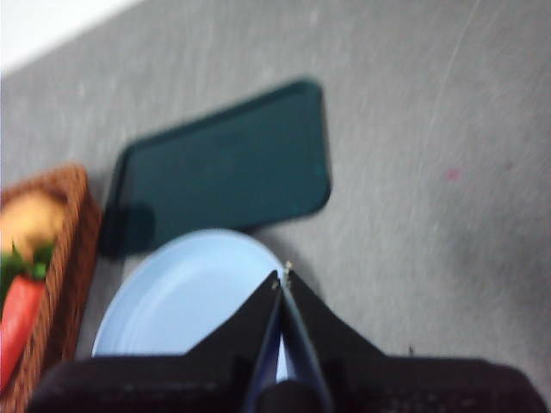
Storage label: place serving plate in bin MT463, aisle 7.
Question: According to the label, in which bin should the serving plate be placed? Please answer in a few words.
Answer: Bin MT463

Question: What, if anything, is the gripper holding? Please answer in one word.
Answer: Nothing

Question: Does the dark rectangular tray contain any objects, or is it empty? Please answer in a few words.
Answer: It is empty

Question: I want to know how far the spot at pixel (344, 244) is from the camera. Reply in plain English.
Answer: I'd estimate 30.9 cm.

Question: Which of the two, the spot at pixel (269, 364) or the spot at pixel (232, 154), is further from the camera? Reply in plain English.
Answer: Looks like the spot at pixel (232, 154).

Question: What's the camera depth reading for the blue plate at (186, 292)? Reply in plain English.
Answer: About 34.5 cm from the camera.

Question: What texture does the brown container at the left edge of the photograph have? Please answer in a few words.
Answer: A woven, wicker-like texture

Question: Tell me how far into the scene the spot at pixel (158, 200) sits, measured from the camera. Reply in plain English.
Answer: Close to 41.5 cm.

